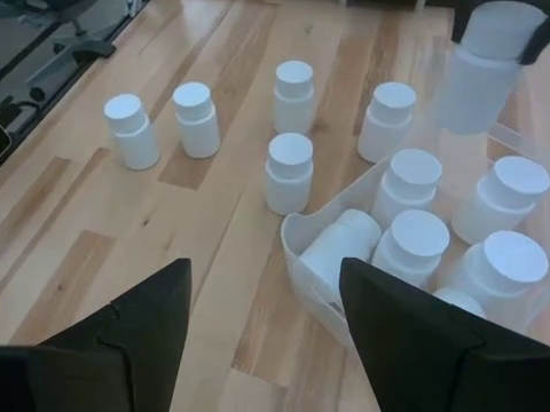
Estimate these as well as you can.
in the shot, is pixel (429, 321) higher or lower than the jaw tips Pixel (429, 321) is lower in the shot.
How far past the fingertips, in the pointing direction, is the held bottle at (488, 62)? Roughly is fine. About 13 cm along the axis.
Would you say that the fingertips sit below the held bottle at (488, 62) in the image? Yes.
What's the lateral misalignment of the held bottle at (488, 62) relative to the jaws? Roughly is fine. I'd say 14 cm right.
